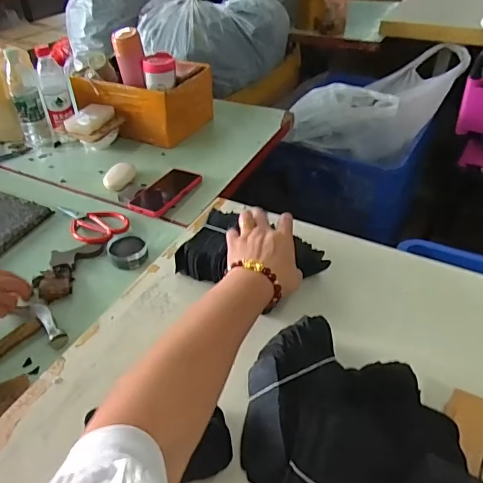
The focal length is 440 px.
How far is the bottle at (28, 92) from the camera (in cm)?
106.6
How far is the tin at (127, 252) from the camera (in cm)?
74.8
